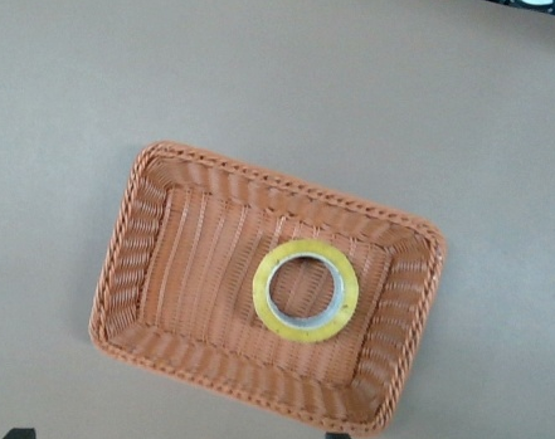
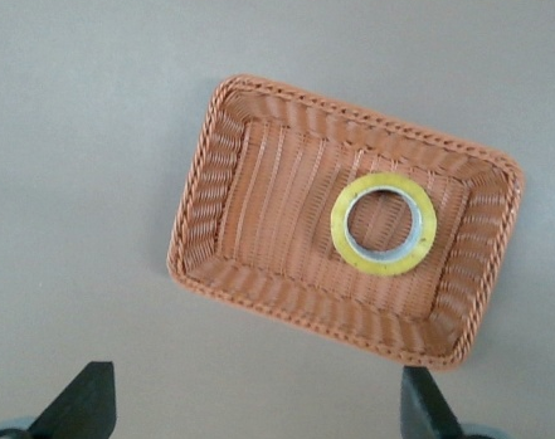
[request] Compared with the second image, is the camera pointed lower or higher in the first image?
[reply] higher
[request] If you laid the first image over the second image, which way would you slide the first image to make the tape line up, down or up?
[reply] up
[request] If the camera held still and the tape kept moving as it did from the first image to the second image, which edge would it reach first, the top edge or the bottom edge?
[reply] the top edge
